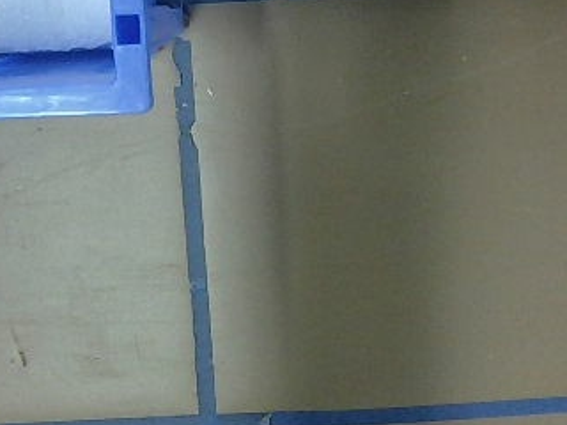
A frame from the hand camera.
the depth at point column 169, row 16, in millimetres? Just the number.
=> 378
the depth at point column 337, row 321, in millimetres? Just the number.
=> 461
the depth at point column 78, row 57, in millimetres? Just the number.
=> 388
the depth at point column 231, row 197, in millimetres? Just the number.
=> 442
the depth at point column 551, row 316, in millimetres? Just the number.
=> 463
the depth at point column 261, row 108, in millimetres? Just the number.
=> 430
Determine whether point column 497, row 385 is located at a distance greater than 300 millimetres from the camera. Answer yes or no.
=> yes
